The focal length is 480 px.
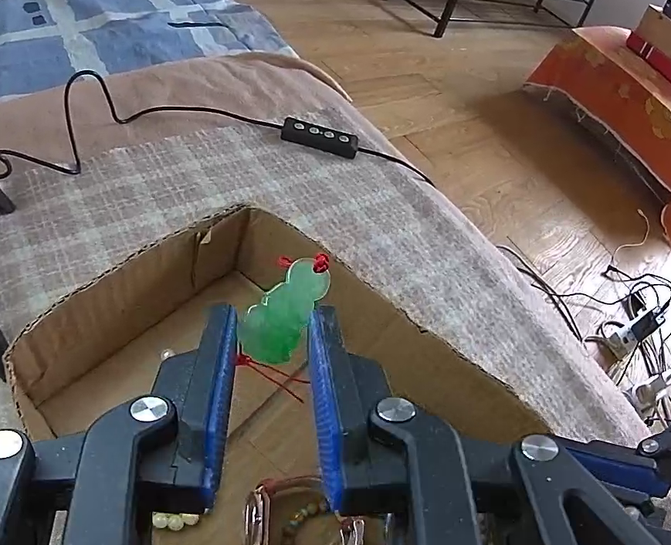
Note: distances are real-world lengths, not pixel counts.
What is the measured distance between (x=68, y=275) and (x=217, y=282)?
96 millimetres

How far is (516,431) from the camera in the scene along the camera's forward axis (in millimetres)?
239

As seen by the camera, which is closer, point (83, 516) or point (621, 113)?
point (83, 516)

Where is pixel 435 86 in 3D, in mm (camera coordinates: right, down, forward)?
(306, -530, 1301)

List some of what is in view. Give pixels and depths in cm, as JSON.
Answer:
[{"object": "green gourd pendant", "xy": [285, 317], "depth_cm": 12.3}]

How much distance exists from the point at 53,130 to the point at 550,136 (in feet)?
4.57

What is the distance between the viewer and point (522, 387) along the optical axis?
1.046ft

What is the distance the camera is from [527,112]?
4.575 ft

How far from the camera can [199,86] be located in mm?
419

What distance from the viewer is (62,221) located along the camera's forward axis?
286mm

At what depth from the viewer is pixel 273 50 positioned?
0.54m

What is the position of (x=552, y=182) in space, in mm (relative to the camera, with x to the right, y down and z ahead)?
(588, -218, 1171)

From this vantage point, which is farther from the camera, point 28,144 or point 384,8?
point 384,8

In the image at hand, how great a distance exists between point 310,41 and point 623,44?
1179 millimetres

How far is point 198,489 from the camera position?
68 millimetres

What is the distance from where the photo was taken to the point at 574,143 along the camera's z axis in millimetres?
1373

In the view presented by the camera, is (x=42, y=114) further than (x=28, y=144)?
Yes

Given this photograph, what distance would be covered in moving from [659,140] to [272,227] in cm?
144.4
